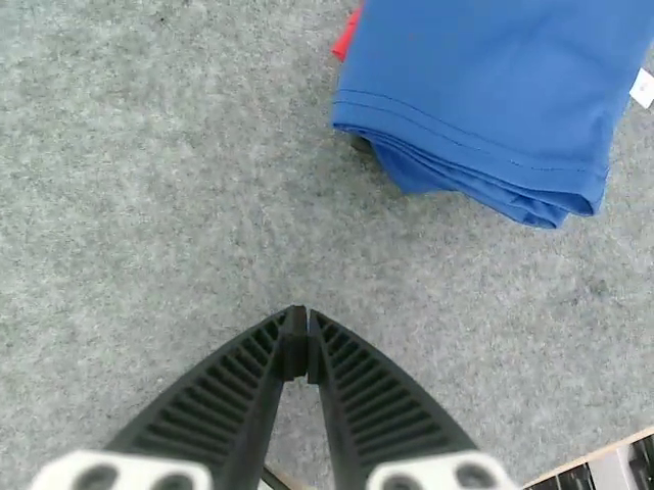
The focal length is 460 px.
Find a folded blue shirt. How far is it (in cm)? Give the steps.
Pixel: (491, 92)
Edge pixels: (332, 114), (621, 114)
Size in pixels = 621 - 332 = 289 px
Real size ≈ 14.8 cm
Distance = focal length * real size / size in pixels = 460 * 14.8 / 289 = 23.6 cm
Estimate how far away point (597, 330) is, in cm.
31.0
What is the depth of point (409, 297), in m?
0.29
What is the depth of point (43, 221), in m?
0.25
